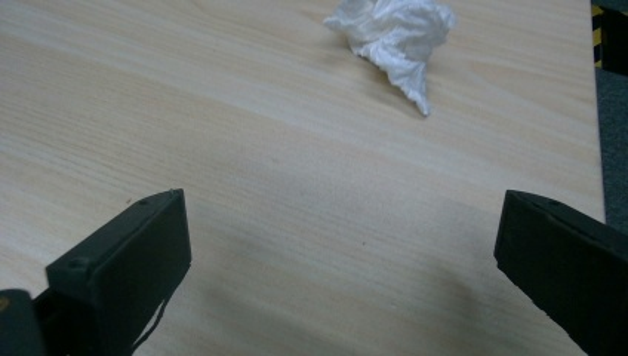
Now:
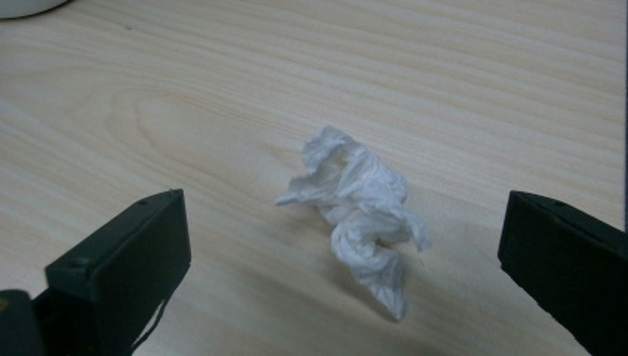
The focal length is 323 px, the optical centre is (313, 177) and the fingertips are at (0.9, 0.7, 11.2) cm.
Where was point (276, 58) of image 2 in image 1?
out of view
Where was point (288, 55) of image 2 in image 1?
out of view
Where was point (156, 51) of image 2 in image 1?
out of view
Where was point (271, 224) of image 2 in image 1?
[312, 60]
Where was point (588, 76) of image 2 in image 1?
out of view
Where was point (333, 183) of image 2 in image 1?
[369, 13]
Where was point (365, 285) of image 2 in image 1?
[398, 86]
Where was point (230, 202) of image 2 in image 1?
[274, 46]
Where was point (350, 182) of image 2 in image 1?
[386, 4]
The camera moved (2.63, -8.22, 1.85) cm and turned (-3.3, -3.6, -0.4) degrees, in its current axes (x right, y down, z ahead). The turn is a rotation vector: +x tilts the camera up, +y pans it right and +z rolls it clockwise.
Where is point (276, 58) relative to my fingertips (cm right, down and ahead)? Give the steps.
Match in image 1: out of view, so can't triangulate
Depth by eye: about 16.5 cm
Right of the camera = (x - centre x) * depth / focal length = (276 - 313) * 16.5 / 323 = -1.9 cm
Down from the camera = (y - centre y) * depth / focal length = (58 - 177) * 16.5 / 323 = -6.1 cm
Offset = (right, down, depth) - fingertips = (-1.9, -6.1, 16.5) - (0.9, 0.7, 11.2) = (-2.8, -6.8, 5.3) cm
If I closed now, would that point be between the fingertips? no
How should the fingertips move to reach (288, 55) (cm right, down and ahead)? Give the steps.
Match in image 1: out of view, so can't triangulate
Depth by eye: about 16.6 cm
Right of the camera = (x - centre x) * depth / focal length = (288 - 313) * 16.6 / 323 = -1.3 cm
Down from the camera = (y - centre y) * depth / focal length = (55 - 177) * 16.6 / 323 = -6.3 cm
Offset = (right, down, depth) - fingertips = (-1.3, -6.3, 16.6) - (0.9, 0.7, 11.2) = (-2.2, -7.0, 5.4) cm
If I closed now, would that point be between the fingertips? no
